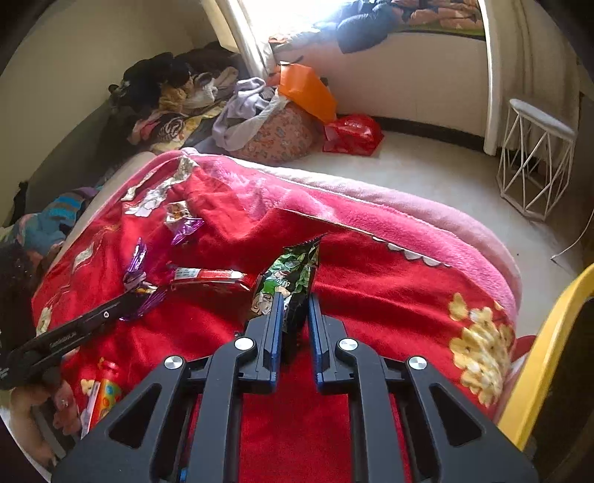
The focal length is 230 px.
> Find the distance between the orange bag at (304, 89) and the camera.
105.7 cm
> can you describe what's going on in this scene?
a gripper is reaching over a bed or similar surface covered with a red and pink blanket, with shiny snack wrappers scattered on it. another gripper-like tool is held by a hand on the left. behind it there's a big pile of clothes, a few bags on the floor and a bright window.
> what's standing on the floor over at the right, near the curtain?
a small stool or side table with a white wire frame
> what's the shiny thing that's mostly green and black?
a crinkly snack wrapper or packet
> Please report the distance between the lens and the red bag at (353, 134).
112.0 cm
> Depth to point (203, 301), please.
15.7 cm
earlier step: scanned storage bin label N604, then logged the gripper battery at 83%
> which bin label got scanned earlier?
N604
